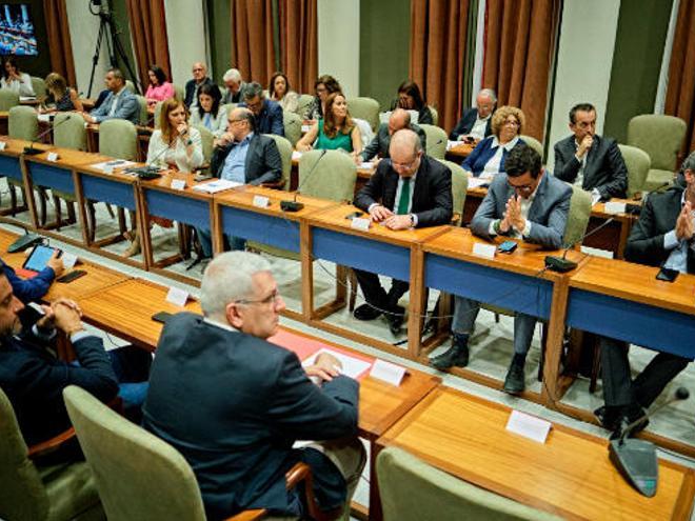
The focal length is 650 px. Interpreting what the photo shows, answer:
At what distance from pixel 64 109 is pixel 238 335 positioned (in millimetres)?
6777

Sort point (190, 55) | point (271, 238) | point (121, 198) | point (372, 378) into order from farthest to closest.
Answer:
point (190, 55) > point (121, 198) > point (271, 238) > point (372, 378)

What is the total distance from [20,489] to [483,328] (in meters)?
2.55

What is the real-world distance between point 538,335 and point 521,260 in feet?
3.15

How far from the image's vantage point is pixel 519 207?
293 cm

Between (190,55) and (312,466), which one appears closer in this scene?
(312,466)

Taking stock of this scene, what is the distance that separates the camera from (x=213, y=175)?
466 cm

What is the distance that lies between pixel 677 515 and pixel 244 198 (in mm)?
2880

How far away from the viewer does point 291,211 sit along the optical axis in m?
3.56

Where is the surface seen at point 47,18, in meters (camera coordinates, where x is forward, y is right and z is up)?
(10.37, -4.71, 3.81)

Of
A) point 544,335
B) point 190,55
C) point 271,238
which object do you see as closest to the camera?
point 544,335

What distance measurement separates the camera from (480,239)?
3106 mm

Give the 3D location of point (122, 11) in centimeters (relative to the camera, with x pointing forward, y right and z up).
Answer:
(995, -340, 378)

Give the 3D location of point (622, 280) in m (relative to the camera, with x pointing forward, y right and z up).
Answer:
(2.61, 1.11, -0.08)

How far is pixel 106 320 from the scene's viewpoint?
238cm

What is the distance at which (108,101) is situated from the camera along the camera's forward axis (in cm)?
706

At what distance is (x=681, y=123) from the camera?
5.21 metres

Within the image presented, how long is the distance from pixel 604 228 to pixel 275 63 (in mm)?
5454

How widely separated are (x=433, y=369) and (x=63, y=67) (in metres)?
9.51

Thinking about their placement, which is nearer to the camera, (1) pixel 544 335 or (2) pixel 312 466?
(2) pixel 312 466

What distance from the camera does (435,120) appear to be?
5852 millimetres

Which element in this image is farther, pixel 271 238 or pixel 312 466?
pixel 271 238

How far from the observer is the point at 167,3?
909 centimetres
